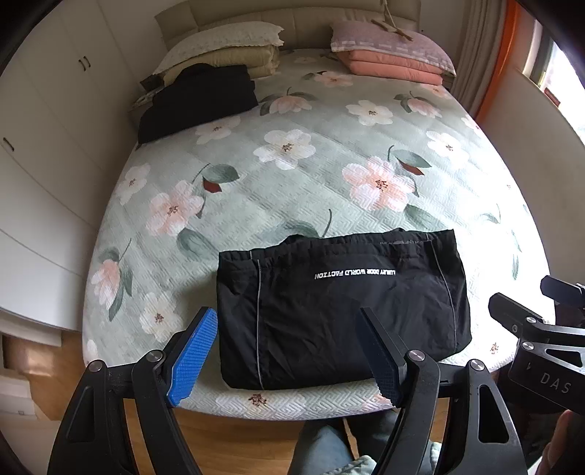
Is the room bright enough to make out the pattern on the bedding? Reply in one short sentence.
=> Yes, the room is well lit and the floral pattern is clear.
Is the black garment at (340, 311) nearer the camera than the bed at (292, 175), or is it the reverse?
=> the black garment
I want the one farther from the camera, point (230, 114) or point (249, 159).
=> point (230, 114)
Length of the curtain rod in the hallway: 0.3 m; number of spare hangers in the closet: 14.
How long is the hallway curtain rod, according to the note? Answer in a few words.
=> 0.3 m
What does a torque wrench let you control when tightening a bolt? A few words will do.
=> How tightly it's turned
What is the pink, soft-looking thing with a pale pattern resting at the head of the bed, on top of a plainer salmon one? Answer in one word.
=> Pillow
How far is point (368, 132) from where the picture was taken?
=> roughly 711 millimetres
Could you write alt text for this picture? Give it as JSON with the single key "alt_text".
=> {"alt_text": "Wide-angle view from above of a black garment laid on a bed with a floral cover, with black gripper parts at the bottom of the frame."}
